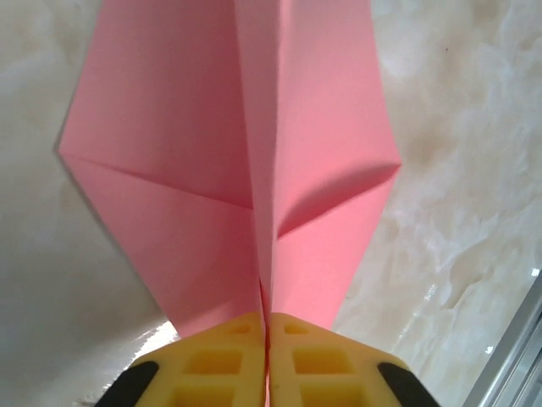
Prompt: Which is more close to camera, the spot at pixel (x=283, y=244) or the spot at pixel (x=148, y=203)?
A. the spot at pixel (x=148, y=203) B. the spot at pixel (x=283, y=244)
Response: A

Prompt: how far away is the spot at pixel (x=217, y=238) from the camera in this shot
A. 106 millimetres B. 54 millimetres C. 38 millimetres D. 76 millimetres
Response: A

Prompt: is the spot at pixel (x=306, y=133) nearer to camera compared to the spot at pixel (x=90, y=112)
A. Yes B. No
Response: B

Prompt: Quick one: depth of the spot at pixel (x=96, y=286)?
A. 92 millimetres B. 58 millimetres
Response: A

